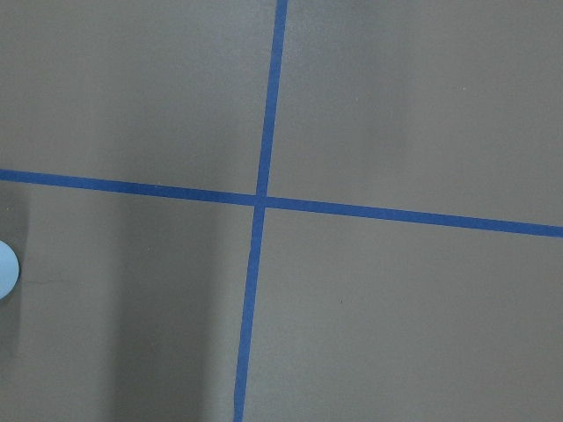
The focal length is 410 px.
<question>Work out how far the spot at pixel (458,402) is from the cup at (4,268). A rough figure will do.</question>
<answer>42 centimeters</answer>
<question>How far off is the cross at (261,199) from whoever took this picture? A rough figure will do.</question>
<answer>37 centimeters</answer>
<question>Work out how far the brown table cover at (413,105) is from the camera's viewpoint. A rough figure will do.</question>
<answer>38 centimeters</answer>
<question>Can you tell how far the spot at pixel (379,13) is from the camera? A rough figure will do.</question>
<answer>38 centimeters</answer>
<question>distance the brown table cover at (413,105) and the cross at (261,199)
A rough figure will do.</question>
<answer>17 centimeters</answer>
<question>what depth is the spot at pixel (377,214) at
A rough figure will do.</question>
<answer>37 centimeters</answer>
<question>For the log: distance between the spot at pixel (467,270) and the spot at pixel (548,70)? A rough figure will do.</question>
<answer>20 centimeters</answer>
